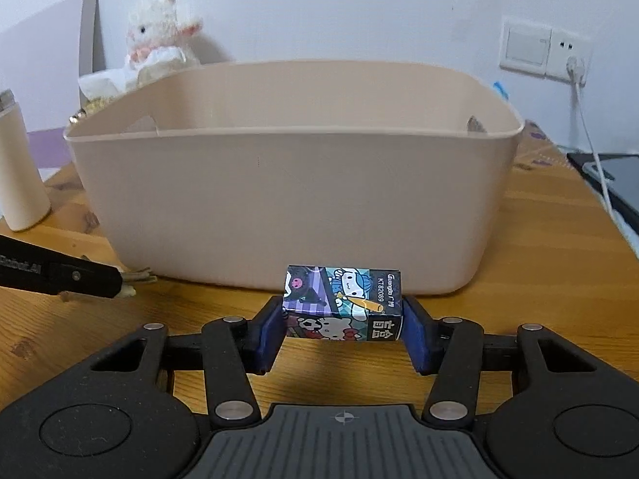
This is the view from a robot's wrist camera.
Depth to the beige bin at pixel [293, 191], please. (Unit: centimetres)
17.4 centimetres
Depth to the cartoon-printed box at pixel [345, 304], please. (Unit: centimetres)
12.9 centimetres
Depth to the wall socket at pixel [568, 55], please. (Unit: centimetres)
49.2 centimetres
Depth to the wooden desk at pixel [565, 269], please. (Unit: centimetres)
25.3 centimetres
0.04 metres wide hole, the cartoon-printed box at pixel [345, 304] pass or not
Yes
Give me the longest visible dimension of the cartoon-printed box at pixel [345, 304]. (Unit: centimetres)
4.3 centimetres
